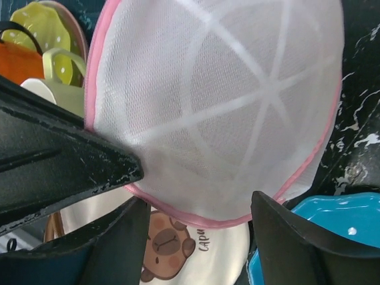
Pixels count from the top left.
Query: How far must the jaws travel forward to reach the level of the laundry bag near 219,100? I need it in cm. Number only.
Result: 2.3
Query: Q: lateral offset of the laundry bag near 219,100 from the end effector's fingertips. I need it in cm. Number only. Use signs: + is right.
Result: 1.0
